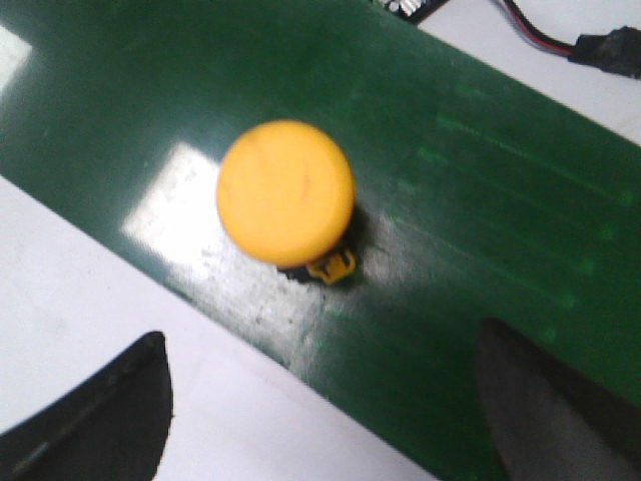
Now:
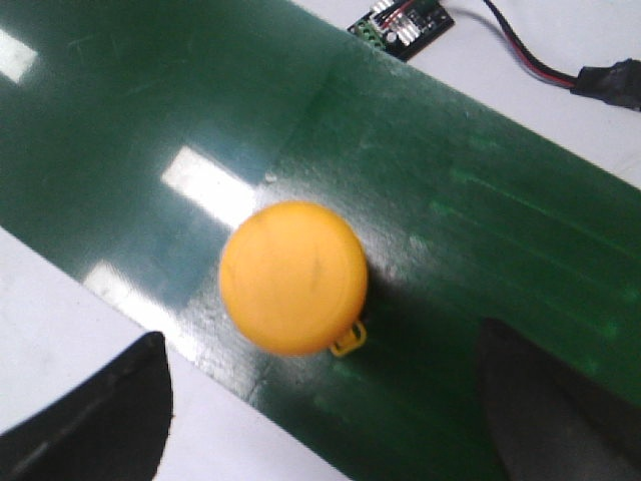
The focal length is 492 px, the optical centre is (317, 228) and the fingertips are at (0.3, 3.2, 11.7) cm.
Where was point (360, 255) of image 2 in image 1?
[347, 176]
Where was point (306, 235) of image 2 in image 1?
[297, 152]
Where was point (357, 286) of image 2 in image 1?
[344, 204]
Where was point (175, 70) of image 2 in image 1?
[170, 24]
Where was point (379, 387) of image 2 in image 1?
[368, 324]
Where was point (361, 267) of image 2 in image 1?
[347, 187]
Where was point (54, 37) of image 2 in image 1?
out of view
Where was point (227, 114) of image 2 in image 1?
[222, 66]
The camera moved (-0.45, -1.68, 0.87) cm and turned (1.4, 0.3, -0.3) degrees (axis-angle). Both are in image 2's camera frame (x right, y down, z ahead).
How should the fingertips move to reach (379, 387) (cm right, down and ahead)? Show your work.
Same point in image 1: (368, 324)
Lens distortion: small
With the camera's turn undone = (368, 324) rotated by (-1.4, -0.3, 0.3) degrees = (365, 337)
Disparity in y = 337 - 387 = -50 px
Pixels from centre = 337 - 228 = 109 px
Depth = (focal length * move down - pixels from centre * move ahead) / disparity = (492 * (-1.68) - 109 * 0.87) / (-50) = (-826.56 - 94.83) / (-50) = -921.39 / (-50) = 18.4 cm
Right of the camera = (x - centre x) * depth / focal length = (379 - 317) * 18.4 / 492 = 2.3 cm
Down from the camera = (y - centre y) * depth / focal length = (387 - 228) * 18.4 / 492 = 5.9 cm
From the fingertips = (right, down, depth) - fingertips = (2.3, 5.9, 18.4) - (0.3, 3.2, 11.7) = (2.0, 2.7, 6.7) cm
Between the fingers? no
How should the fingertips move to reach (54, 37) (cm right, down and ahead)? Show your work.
Same point in image 1: out of view, so can't triangulate
Depth: about 22.4 cm
Right of the camera: about -11.8 cm
Down from the camera: about -8.6 cm
From the fingertips = (right, down, depth) - fingertips = (-11.8, -8.6, 22.4) - (0.3, 3.2, 11.7) = (-12.1, -11.8, 10.7) cm
Between the fingers? no
